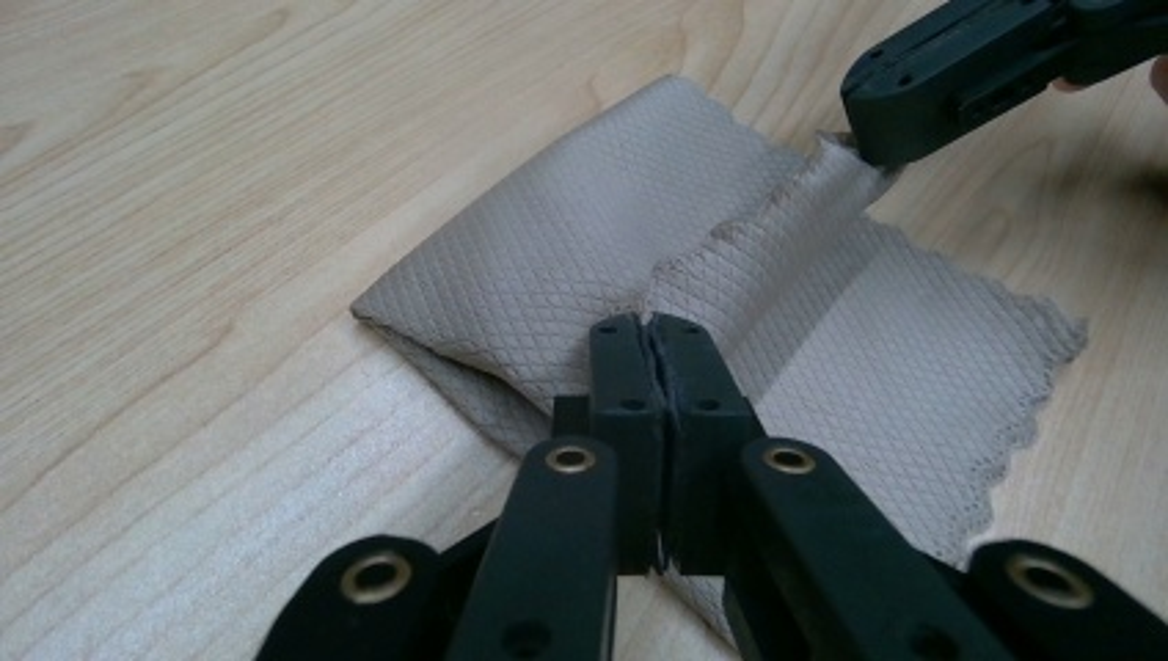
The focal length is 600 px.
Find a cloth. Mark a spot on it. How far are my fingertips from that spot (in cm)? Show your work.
Where the fingertips would meet: at (635, 370), depth ≈ 11.4 cm
Cloth: at (670, 216), depth ≈ 16.3 cm
Ahead = object depth − fingertip depth = 16.3 − 11.4 = 4.9 cm
Right of the fingertips ≈ 1.4 cm
Down from the fingertips ≈ -3.9 cm
Distance = √(ahead² + right² + down²) = √(4.9² + 1.4² + (-3.9)²) = 6.4 cm
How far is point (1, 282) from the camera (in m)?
0.140
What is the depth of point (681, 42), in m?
0.219
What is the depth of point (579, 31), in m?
0.215
